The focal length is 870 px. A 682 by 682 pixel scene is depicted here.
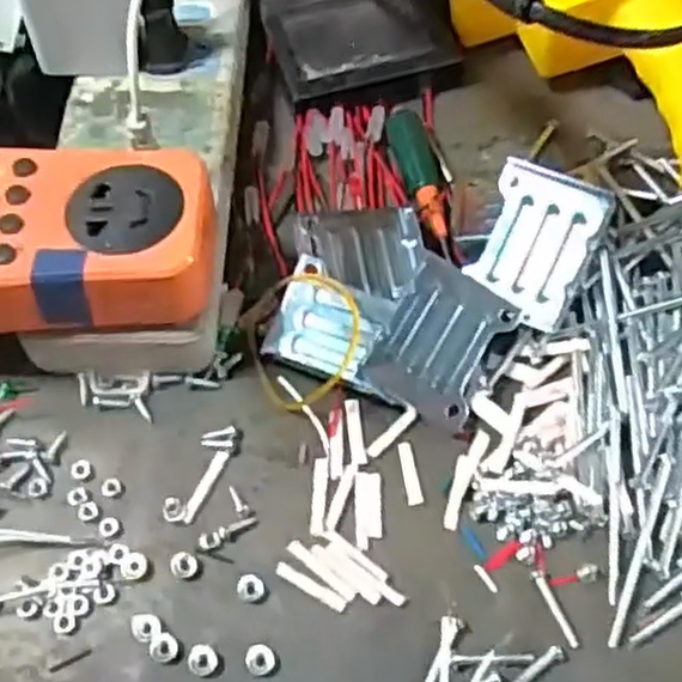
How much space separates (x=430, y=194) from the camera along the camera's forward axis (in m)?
0.386

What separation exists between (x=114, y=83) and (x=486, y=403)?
0.219 metres

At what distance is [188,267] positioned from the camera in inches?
11.84

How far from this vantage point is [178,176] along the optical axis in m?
0.315

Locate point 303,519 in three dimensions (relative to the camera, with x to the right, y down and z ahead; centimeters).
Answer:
(-1.4, 6.5, 31.3)

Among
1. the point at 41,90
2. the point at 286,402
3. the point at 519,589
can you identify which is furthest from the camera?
the point at 41,90

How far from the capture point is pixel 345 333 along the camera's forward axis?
1.107 ft

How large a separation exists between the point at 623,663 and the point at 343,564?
0.319ft

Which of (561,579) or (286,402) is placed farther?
(286,402)

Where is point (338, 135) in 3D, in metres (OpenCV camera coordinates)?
(-0.002, -0.097, 0.412)

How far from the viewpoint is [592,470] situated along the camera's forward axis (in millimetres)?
319

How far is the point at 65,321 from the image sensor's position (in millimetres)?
311

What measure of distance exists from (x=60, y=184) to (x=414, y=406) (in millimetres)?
155

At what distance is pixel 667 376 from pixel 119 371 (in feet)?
0.697

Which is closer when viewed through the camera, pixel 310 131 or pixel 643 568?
pixel 643 568

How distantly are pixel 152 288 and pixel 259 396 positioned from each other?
0.067m

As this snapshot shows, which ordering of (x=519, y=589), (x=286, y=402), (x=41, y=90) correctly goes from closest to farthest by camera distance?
(x=519, y=589) → (x=286, y=402) → (x=41, y=90)

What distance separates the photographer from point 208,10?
42.5cm

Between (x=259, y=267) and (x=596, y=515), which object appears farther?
(x=259, y=267)

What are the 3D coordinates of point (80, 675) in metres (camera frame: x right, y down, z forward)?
(-0.087, 0.112, 0.286)

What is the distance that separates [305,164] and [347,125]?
3.0 cm

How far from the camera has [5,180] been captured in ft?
1.038

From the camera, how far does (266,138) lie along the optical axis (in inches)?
16.37
